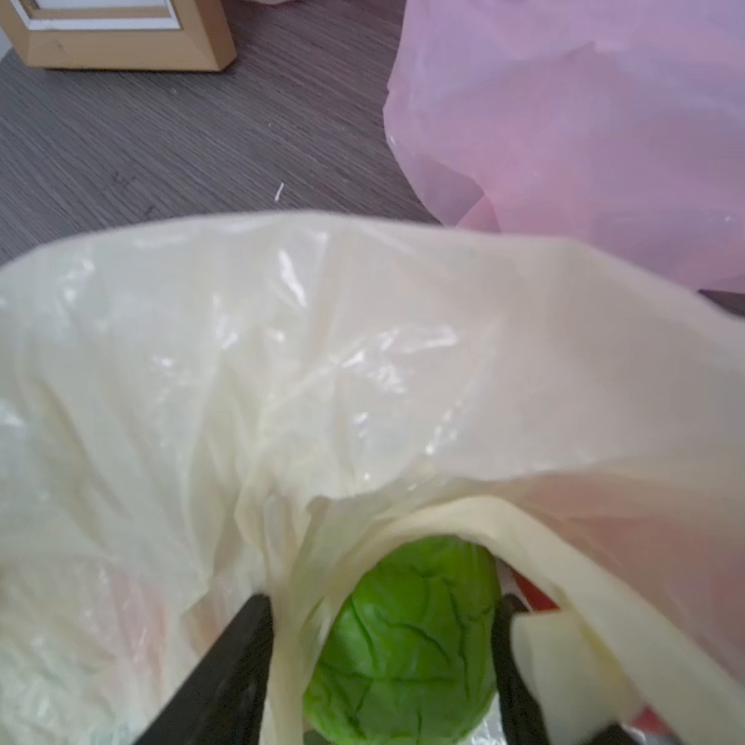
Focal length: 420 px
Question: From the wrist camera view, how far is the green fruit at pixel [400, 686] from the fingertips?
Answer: approx 13 mm

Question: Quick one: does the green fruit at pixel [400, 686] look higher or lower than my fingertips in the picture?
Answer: lower

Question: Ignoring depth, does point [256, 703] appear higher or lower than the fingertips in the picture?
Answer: lower

